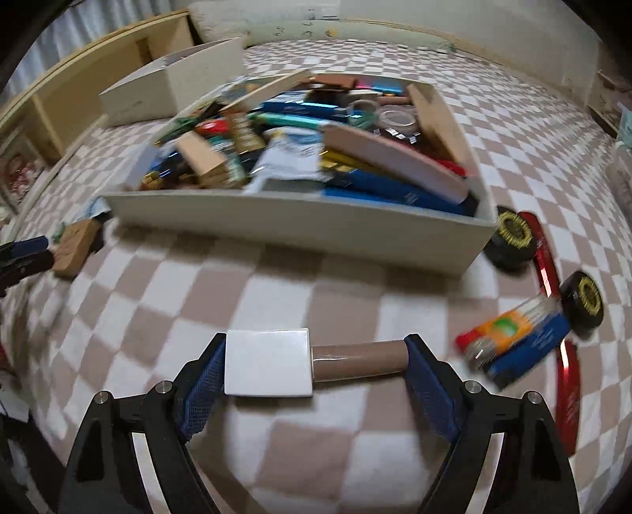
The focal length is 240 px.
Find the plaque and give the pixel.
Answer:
(75,246)

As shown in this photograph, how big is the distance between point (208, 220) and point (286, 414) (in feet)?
0.405

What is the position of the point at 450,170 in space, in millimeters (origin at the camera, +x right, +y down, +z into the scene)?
(92, -70, 141)

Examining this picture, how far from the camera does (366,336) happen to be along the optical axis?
0.120 meters

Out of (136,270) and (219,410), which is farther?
(136,270)

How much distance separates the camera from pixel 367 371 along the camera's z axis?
3.93 inches

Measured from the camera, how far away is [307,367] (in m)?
0.093

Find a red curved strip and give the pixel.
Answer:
(546, 269)

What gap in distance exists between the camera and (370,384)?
0.106 m

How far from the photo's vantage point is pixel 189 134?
0.166m

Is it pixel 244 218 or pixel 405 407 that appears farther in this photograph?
pixel 244 218

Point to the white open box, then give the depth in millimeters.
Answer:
(300, 233), 136 millimeters

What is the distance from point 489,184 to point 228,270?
233 mm

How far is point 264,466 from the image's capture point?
0.084 metres

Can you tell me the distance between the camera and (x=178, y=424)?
0.053 meters

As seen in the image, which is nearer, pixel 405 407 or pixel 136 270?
pixel 405 407

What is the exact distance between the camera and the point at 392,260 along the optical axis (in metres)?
0.137

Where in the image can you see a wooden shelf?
[79, 79]

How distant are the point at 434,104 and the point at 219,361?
32.6 cm

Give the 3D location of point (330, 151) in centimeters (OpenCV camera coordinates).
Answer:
(0.7, -7.2, 13.3)

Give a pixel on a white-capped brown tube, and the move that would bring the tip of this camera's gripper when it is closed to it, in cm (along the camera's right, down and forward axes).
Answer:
[300, 367], offset (-0.9, 0.2, -3.6)

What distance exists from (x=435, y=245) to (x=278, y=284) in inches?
3.54

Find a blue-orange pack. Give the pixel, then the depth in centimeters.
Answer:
(513, 339), 9.5 centimeters
